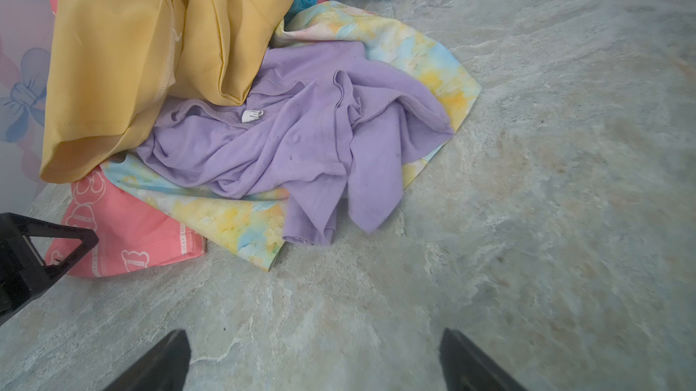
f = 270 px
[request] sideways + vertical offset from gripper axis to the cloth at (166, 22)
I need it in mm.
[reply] 140 to the left, then 109 up
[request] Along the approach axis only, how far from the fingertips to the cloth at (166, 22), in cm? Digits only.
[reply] 24.1
